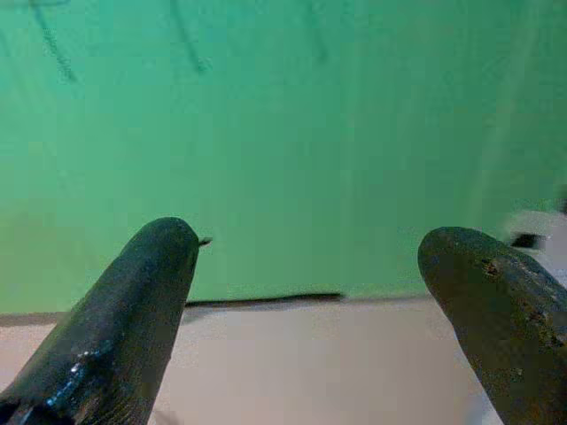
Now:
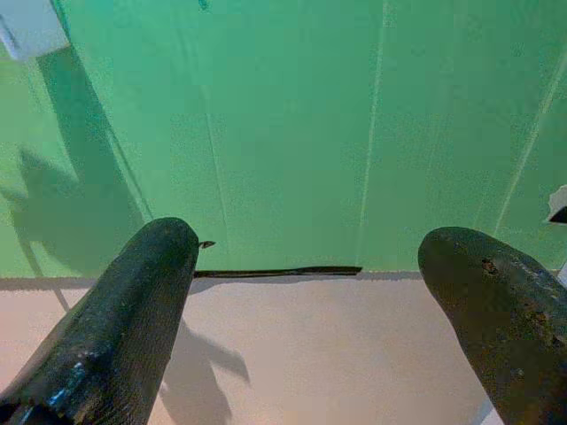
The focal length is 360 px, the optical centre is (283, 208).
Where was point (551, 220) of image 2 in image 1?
hidden
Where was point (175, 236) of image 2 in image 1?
on the gripper
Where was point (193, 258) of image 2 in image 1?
on the gripper
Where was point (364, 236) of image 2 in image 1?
[343, 266]
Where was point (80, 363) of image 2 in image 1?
on the gripper
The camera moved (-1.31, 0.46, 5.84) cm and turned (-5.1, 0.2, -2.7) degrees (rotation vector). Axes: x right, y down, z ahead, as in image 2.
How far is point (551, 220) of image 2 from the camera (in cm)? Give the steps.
Same point in image 1: hidden, so can't triangulate
Estimated depth ≈ 29.4 cm
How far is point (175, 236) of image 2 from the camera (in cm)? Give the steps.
Same point in image 1: it moves with the camera, so can't triangulate
Estimated depth ≈ 8.8 cm
